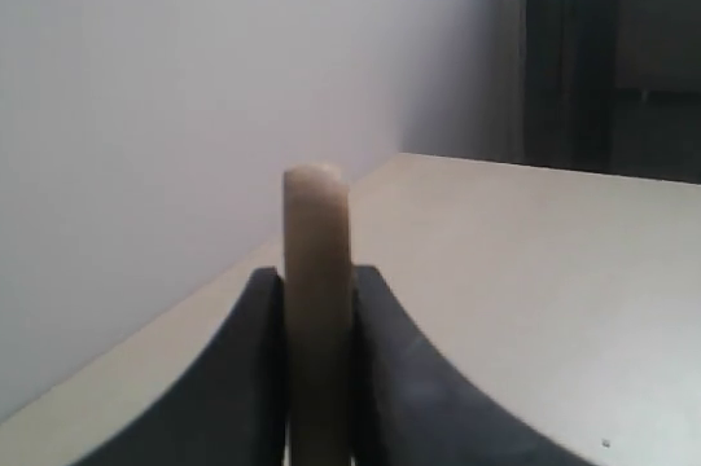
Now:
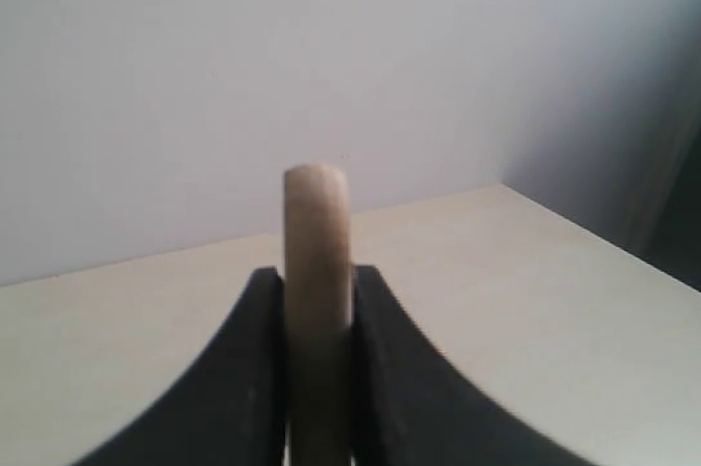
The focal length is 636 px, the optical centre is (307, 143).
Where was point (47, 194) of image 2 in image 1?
[0, 308]
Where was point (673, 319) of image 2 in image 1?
[593, 201]
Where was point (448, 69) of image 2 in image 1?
[327, 59]
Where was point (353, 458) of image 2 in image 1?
on the gripper
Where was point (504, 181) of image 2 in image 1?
[402, 149]
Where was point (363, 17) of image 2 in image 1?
[243, 31]
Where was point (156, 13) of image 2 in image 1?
[54, 80]
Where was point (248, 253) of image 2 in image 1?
[217, 294]
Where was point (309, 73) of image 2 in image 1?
[213, 98]
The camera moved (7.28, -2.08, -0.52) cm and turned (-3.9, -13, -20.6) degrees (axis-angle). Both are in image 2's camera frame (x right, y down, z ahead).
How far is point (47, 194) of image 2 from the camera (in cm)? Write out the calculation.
In image 1: (0, 308)
Lens distortion: small
With the camera's turn undone = (0, 308) rotated by (3.9, 13, 20.6) degrees = (136, 169)
Disparity in x = 136 - 47 = 89 px
Pixels from centre = 136 - 307 = -171 px
Depth = (focal length · move right - pixels from centre · move ahead) / disparity = (636 · 7.28 - (-171) · (-0.52)) / 89 = (4630.08 - 88.92) / 89 = 4541.16 / 89 = 51.0 cm
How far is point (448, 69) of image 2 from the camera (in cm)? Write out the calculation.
In image 1: (327, 59)
Lens distortion: small
With the camera's turn undone = (327, 59) rotated by (3.9, 13, 20.6) degrees = (511, 51)
Disparity in x = 511 - 448 = 63 px
Pixels from centre = 511 - 307 = 204 px
Depth = (focal length · move right - pixels from centre · move ahead) / disparity = (636 · 7.28 - 204 · (-0.52)) / 63 = (4630.08 - (-106.08)) / 63 = 4736.16 / 63 = 75.2 cm
